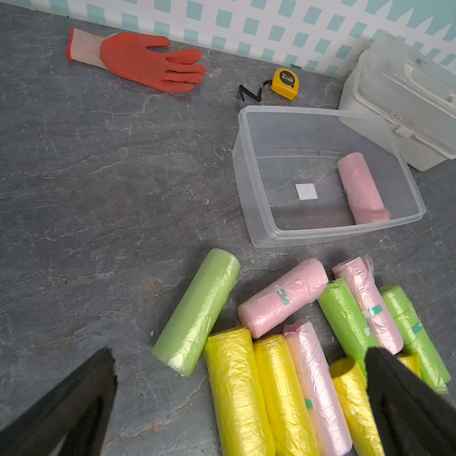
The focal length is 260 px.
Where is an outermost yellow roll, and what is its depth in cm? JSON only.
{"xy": [293, 431], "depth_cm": 28.9}
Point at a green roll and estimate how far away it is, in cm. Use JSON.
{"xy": [181, 341], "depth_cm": 28.7}
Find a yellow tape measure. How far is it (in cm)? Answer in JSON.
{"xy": [285, 83], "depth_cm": 53.1}
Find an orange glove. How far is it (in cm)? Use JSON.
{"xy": [166, 72], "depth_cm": 46.1}
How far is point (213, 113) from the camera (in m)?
0.477
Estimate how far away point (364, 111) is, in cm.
53.0
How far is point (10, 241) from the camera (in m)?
0.308
